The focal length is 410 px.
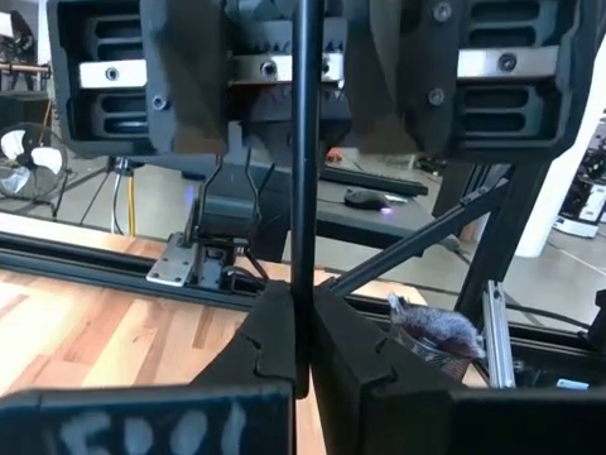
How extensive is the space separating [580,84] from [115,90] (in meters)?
0.160

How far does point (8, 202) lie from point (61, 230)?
261.0cm

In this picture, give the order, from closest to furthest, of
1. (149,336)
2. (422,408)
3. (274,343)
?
1. (422,408)
2. (274,343)
3. (149,336)

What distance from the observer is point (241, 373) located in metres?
0.061

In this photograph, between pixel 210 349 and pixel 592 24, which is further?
pixel 210 349

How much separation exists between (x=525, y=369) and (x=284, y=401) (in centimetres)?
67.3

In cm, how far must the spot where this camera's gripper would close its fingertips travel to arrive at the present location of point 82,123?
11.3

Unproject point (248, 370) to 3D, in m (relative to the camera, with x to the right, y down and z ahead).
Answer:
(-0.008, 0.022, 0.062)

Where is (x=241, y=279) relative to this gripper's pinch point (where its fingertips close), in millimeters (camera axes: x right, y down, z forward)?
(-88, 54, 466)

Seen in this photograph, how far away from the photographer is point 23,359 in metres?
0.365

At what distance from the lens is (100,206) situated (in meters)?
2.906

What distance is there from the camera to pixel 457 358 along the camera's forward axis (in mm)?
380

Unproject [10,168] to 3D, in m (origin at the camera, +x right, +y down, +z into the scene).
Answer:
(-2.039, -0.411, 2.669)

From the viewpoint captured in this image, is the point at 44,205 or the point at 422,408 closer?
the point at 422,408

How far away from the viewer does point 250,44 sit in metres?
0.149

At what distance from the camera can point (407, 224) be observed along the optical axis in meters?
0.914

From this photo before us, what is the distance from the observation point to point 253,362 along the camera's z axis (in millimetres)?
64

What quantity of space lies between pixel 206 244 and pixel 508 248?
1.265 ft

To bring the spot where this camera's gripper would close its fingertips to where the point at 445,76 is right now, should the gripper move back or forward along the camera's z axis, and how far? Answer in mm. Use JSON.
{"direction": "forward", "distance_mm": 20}

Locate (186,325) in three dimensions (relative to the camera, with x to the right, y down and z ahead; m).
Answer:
(-0.141, 0.118, 0.481)

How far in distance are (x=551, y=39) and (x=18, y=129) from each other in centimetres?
335.5

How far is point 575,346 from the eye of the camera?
2.112 ft

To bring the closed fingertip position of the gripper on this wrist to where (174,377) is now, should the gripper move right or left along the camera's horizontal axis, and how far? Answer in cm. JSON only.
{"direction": "left", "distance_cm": 12.9}

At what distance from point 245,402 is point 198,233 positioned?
49.0cm

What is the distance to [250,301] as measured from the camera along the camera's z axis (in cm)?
54.0

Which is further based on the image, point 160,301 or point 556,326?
point 556,326

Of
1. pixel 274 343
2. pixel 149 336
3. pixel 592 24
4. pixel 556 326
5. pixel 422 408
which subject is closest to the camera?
pixel 422 408
